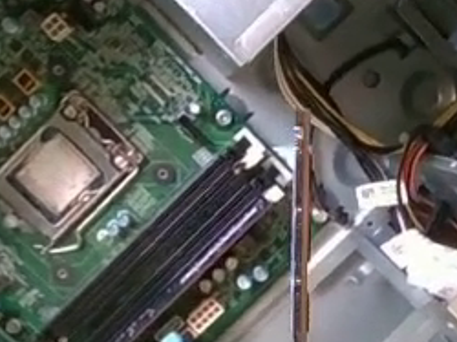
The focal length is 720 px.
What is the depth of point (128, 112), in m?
0.373
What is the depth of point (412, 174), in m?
0.351
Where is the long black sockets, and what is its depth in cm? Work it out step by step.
Position in the image: (161, 267)
Endpoints: (139, 236), (188, 286)
Span in pixels = sqrt((188 - 139)**2 + (286 - 236)**2) = 70 px
Actual span ~ 3.8 cm
Depth = focal length * actual span / span in pixels = 720 * 3.8 / 70 = 39.1 cm
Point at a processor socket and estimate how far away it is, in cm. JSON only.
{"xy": [55, 176], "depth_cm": 37.0}
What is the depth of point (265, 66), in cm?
38.2
